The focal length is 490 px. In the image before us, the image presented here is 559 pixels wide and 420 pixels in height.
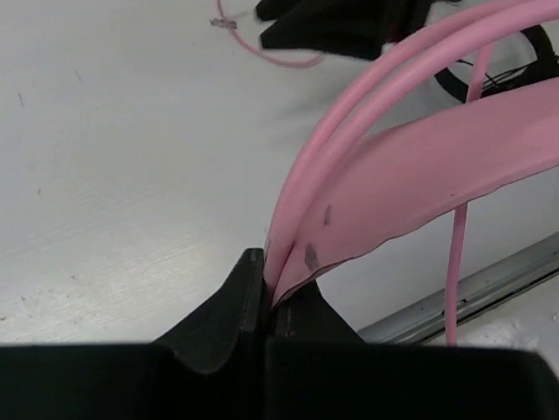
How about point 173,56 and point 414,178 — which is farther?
point 173,56

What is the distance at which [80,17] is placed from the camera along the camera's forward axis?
1.793 ft

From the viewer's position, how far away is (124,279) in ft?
1.664

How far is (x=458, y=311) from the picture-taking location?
542mm

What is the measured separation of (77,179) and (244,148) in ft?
0.593

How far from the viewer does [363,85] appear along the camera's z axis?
117 millimetres

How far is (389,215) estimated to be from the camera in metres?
0.103

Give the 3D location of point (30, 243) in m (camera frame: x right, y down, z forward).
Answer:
(-0.254, 0.035, 0.502)

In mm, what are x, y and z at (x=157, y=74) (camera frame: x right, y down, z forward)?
(-137, -151, 547)

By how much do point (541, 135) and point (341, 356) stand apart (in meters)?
0.089

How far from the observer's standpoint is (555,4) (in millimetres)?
99

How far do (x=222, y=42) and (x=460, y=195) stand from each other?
1.677ft

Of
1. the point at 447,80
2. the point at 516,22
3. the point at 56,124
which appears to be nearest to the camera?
the point at 516,22

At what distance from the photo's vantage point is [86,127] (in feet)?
1.731

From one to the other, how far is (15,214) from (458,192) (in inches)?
20.00

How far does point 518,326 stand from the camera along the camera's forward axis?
543 mm

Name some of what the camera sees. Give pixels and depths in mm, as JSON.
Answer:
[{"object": "headband", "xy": [458, 161], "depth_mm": 105}]

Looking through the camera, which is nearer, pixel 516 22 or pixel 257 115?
pixel 516 22
